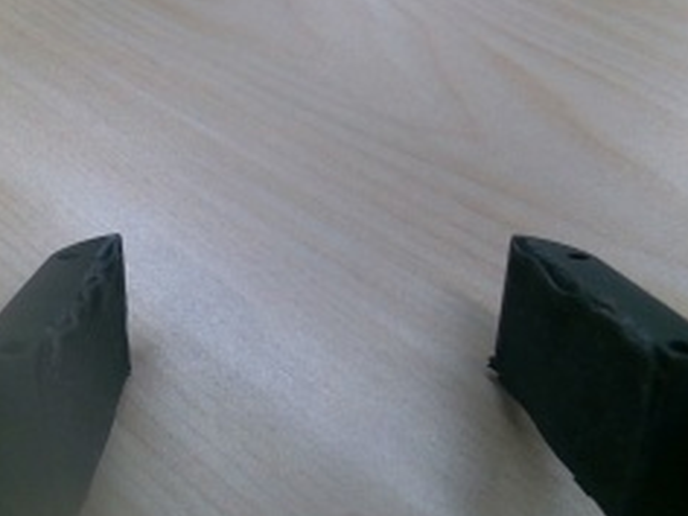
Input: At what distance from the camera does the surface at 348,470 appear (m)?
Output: 0.100 m.
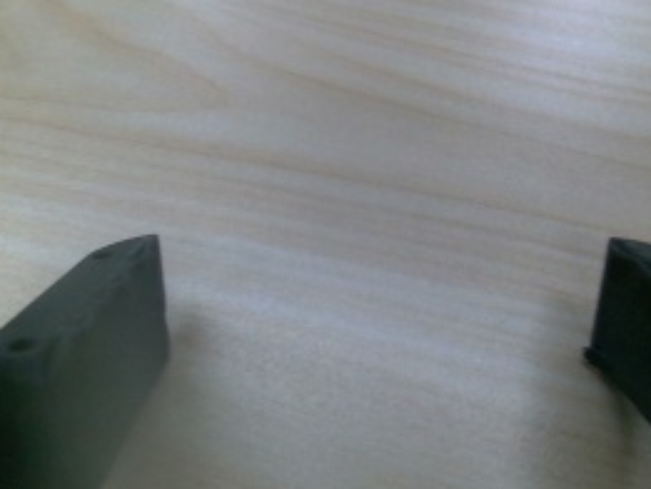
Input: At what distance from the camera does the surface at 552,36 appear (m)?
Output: 0.140 m.
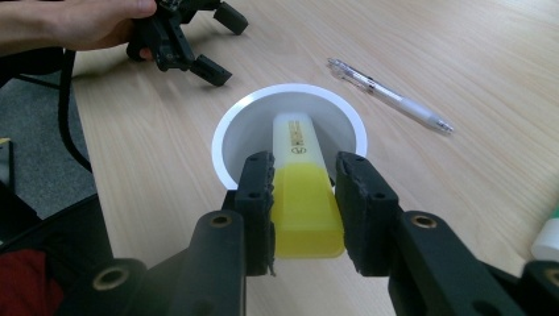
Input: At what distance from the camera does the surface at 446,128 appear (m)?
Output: 0.256 m.
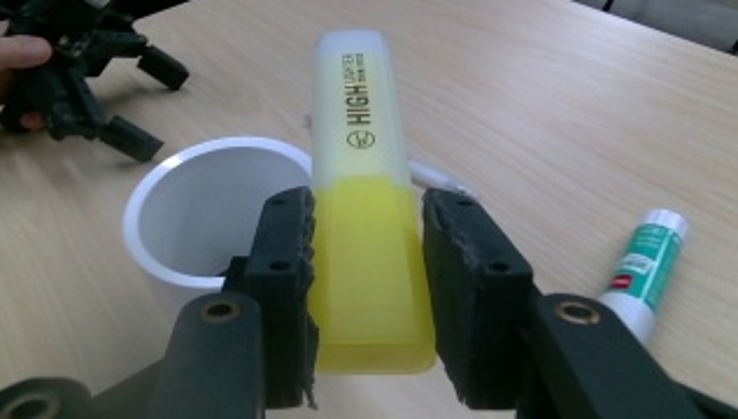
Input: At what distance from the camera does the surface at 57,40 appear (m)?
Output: 0.332 m.
